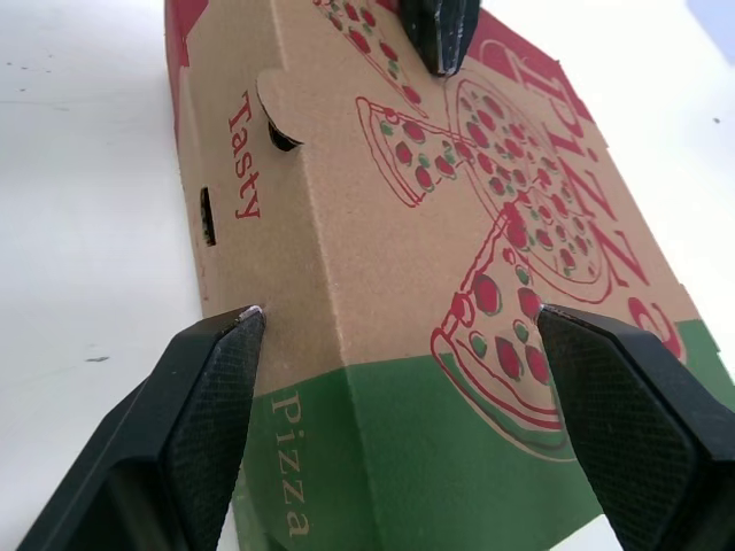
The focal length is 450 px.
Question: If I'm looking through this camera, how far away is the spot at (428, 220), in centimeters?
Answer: 11.8 cm.

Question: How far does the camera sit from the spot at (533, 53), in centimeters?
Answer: 24.0 cm.

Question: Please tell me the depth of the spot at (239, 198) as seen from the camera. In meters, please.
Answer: 0.116 m.

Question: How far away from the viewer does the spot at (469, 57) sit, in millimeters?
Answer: 183 mm.

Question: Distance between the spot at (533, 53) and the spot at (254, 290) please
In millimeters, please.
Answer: 214 mm.

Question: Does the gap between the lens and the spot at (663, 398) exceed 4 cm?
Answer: Yes.

